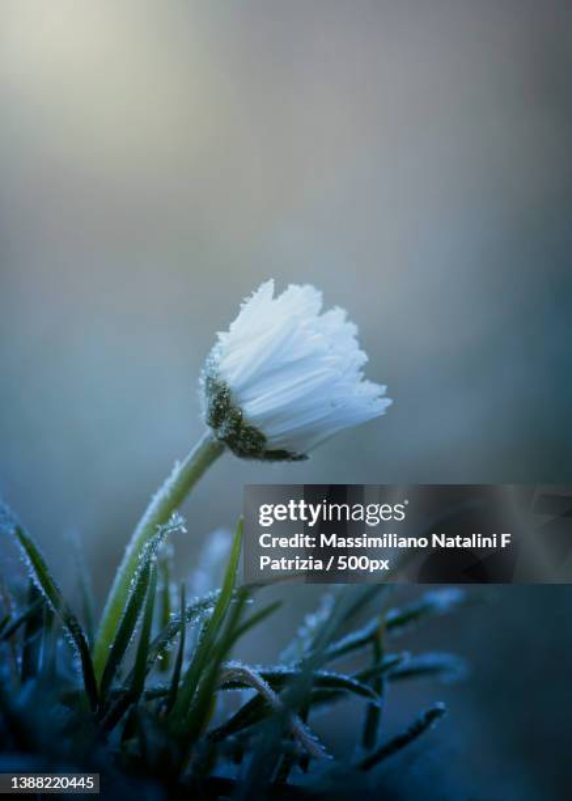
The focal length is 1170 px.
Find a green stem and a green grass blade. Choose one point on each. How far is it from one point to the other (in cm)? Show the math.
Green stem: pixel (145, 532), depth ≈ 8.8 cm
Green grass blade: pixel (210, 632), depth ≈ 7.8 cm
Offset across the image ≈ 0.8 cm
Depth offset = 8.8 - 7.8 = 1.0 cm
Distance = √(offset across the image² + depth offset²) = √(0.8² + 1.0²) = 1.3 cm
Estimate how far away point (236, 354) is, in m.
0.089
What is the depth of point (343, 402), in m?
0.087
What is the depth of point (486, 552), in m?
0.118
